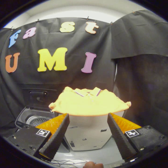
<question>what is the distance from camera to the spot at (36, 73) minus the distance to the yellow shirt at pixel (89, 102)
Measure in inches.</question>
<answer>16.4 inches</answer>
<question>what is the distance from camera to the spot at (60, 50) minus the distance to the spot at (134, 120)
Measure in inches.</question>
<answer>9.4 inches</answer>
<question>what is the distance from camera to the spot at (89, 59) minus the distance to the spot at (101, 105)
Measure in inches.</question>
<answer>20.3 inches</answer>
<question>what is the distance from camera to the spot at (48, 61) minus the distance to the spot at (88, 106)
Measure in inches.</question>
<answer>17.2 inches</answer>
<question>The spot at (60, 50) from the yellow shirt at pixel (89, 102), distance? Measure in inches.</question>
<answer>29.7 inches</answer>
